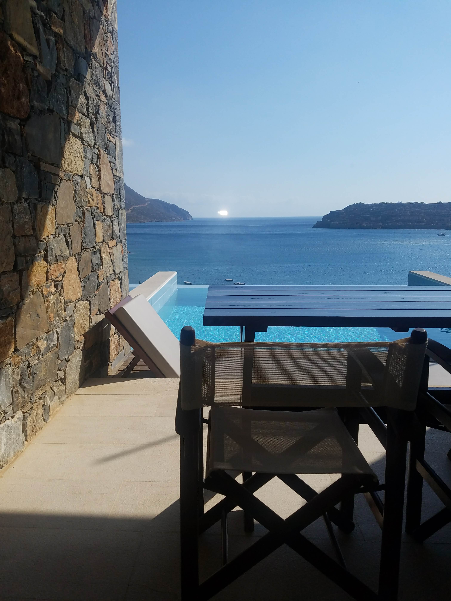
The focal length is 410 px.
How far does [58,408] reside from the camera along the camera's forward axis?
2.55m

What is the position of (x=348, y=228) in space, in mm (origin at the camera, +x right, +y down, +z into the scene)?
(14730, -8599, 49438)

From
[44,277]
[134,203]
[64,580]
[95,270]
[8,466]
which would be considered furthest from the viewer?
[134,203]

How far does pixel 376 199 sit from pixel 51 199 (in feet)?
204

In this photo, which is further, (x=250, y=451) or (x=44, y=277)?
(x=44, y=277)

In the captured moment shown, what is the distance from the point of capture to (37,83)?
2.15 metres

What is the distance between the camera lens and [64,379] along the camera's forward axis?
2656mm

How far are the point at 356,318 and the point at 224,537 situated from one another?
111 centimetres

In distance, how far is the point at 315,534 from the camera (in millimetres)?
1479

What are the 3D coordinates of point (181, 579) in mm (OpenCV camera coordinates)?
(-112, 710, 1055)

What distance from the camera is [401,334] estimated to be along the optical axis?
652 centimetres

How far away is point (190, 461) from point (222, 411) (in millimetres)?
318

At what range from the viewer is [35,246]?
2225mm

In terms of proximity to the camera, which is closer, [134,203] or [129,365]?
[129,365]

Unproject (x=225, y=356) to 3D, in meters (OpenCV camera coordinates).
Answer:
(0.00, 0.13, 0.96)

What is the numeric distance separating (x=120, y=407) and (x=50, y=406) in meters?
0.41

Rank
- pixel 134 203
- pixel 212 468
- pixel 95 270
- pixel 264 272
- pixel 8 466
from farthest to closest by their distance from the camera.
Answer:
pixel 134 203, pixel 264 272, pixel 95 270, pixel 8 466, pixel 212 468

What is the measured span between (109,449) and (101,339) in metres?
1.41

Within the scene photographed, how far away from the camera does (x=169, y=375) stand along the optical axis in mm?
3193

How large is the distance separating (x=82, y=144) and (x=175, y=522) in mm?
2401

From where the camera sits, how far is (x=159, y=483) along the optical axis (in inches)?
70.6

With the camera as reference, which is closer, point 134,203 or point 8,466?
point 8,466

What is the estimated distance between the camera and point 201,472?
1.31 metres
